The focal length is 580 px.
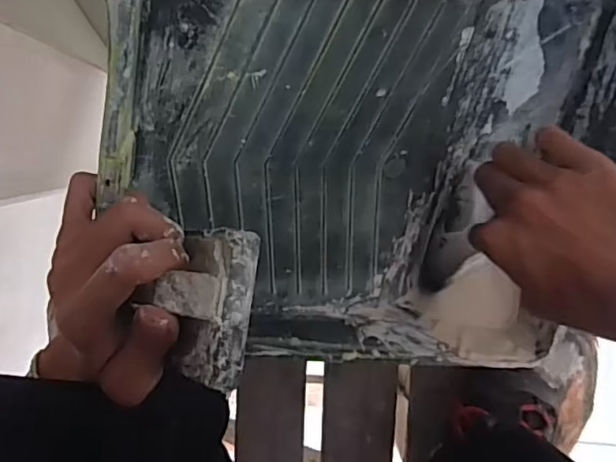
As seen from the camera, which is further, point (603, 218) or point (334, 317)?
point (334, 317)

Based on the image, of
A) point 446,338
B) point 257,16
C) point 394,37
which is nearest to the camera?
point 257,16

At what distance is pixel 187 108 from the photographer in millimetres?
318

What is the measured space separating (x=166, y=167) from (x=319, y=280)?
152 millimetres

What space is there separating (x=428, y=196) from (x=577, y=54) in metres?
0.14

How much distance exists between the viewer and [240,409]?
1.713 ft

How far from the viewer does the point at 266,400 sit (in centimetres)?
52.7

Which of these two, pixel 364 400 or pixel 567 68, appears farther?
pixel 364 400

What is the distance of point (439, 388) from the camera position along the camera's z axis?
518 mm

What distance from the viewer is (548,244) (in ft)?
1.06

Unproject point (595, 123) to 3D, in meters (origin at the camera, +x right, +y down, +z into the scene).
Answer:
(0.196, -0.075, 0.417)

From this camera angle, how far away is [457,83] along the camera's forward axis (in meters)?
0.38

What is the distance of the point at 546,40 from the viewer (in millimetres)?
403

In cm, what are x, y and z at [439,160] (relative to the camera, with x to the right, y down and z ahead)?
(9.2, -5.1, 41.9)

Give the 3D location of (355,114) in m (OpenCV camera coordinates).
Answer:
(0.029, -0.073, 0.359)

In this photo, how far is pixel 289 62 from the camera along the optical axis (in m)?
0.32

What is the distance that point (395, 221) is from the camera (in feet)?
1.40

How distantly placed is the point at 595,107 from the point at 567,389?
0.708ft

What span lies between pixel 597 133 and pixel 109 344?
34.7cm

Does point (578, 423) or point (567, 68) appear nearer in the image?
point (567, 68)

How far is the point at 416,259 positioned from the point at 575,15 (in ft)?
0.67

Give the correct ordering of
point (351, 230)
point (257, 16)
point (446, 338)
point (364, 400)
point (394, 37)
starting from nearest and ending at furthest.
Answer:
point (257, 16)
point (394, 37)
point (351, 230)
point (446, 338)
point (364, 400)

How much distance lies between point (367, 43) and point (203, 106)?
10.2 centimetres
